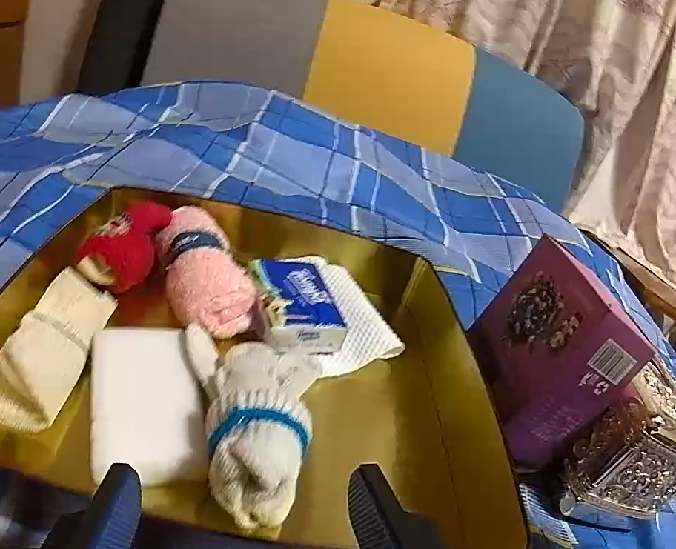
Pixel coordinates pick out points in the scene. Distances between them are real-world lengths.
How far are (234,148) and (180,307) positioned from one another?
418 mm

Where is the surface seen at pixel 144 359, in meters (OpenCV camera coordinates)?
(-0.103, 0.044, 0.223)

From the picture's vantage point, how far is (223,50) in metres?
0.94

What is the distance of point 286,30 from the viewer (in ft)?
3.12

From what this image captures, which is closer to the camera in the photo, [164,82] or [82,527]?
[82,527]

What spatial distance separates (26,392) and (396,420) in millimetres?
213

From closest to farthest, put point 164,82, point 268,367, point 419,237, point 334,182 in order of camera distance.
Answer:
point 268,367 < point 419,237 < point 334,182 < point 164,82

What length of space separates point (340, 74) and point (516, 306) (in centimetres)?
84.4

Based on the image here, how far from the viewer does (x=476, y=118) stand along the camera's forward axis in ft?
3.44

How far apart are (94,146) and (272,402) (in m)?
0.52

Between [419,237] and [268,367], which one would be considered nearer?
[268,367]

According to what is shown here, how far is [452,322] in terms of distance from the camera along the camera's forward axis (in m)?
0.32

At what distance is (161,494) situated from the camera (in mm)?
176

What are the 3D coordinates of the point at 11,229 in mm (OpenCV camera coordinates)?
(-270, -50, 314)

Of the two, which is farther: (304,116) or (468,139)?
(468,139)

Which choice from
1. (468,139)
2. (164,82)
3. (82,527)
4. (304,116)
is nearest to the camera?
(82,527)

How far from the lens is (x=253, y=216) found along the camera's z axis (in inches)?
14.47

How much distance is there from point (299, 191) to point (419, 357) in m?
0.36

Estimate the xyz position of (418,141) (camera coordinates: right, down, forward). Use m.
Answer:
(0.197, -0.314, 1.039)

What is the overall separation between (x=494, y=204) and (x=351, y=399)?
69.8 centimetres

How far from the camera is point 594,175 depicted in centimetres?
123.0

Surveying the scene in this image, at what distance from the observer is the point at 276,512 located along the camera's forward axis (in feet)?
0.52

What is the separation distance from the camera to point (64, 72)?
3.710ft
